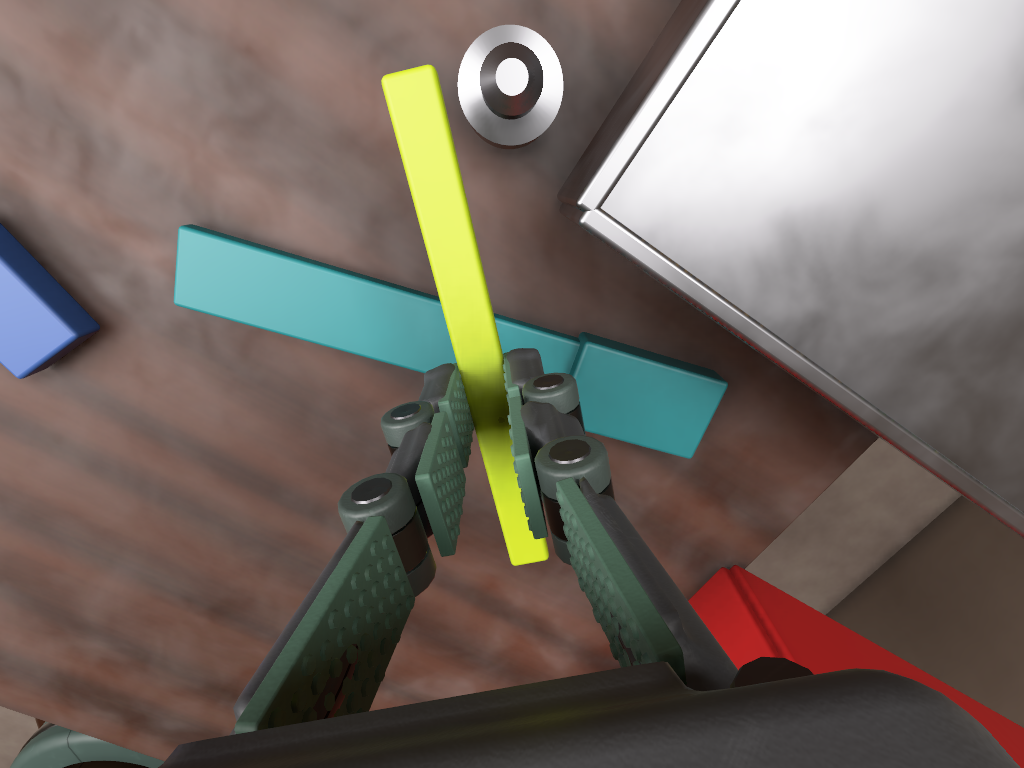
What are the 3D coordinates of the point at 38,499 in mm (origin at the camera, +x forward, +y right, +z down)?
(267, -246, 60)

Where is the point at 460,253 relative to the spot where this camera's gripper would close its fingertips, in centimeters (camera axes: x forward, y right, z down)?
(-0.8, -0.8, -5.0)

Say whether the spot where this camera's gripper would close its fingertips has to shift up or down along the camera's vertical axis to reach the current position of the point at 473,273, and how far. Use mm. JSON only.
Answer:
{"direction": "up", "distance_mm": 45}

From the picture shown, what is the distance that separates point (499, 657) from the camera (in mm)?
318

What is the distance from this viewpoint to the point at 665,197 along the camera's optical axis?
0.691 ft

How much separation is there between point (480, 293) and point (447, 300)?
0.01m

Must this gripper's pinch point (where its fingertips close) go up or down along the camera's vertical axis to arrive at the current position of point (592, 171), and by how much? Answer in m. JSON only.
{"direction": "up", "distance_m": 0.077}

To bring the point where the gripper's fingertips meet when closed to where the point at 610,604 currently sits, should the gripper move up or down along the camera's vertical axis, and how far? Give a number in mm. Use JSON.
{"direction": "down", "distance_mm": 25}

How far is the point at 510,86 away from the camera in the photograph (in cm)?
15.8

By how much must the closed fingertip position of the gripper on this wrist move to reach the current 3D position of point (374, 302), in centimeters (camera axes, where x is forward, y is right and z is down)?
(5.2, -5.1, -4.4)

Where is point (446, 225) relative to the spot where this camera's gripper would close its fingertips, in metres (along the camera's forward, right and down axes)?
(-0.011, -0.012, -0.058)

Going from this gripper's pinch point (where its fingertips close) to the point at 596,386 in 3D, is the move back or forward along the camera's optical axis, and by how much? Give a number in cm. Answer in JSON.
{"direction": "forward", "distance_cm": 6.1}

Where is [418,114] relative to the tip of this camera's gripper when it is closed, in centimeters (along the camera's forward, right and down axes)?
(-2.3, -1.9, -8.6)

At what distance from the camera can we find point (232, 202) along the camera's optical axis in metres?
0.21

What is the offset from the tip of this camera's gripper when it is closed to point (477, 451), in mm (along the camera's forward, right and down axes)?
(93, -10, 26)

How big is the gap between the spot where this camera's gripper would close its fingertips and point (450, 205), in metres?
0.07

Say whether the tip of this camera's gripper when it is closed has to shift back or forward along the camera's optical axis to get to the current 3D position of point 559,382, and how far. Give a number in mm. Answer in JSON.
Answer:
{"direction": "back", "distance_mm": 25}

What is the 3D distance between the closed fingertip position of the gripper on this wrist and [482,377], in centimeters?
1.4

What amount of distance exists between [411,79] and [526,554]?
0.562 feet
